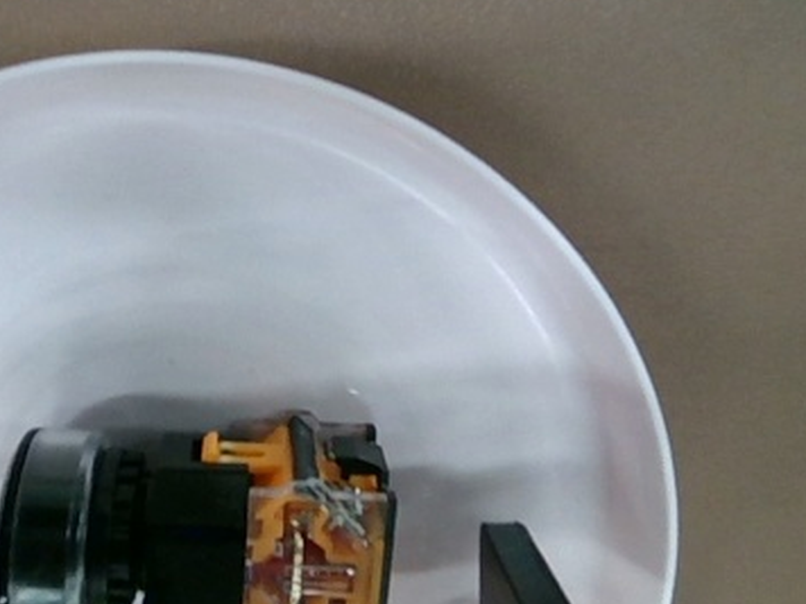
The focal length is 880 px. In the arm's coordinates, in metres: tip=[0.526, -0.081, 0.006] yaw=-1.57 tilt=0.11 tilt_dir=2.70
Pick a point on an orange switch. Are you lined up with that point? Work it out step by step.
Orange switch: at (209, 548)
Spot straight below the gripper: (221, 541)
Offset right in the picture: about -0.001 m
Offset up in the picture: about 0.007 m
Picture right, in the arm's axes = (cos(yaw), sin(yaw)) = (cos(-1.57), sin(-1.57)) = (0.001, -1.000)
Picture up, in the arm's axes = (-sin(yaw), cos(yaw)) = (1.000, 0.001)
Move = offset right * picture right + offset up * picture up = -0.001 * (0.001, -1.000) + 0.007 * (1.000, 0.001) = (0.007, 0.001) m
Target = tip + move = (0.526, -0.081) + (0.007, 0.001) = (0.533, -0.080) m
Length of the move = sqrt(0.007^2 + 0.001^2) = 0.007 m
Lined up (within 0.02 m)? 0.007 < 0.02, so yes
